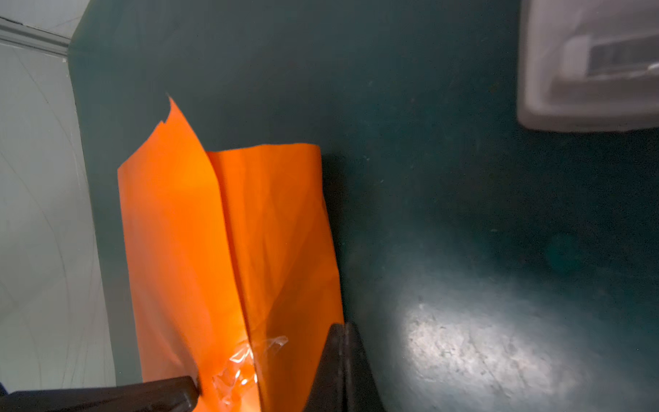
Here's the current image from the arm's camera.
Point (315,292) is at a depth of 5.4 in.
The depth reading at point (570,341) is 4.0 in.
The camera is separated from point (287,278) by 4.8 in.
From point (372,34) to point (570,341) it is 6.7 in.
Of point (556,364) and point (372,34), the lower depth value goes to point (556,364).
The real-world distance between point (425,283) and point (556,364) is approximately 2.4 in.
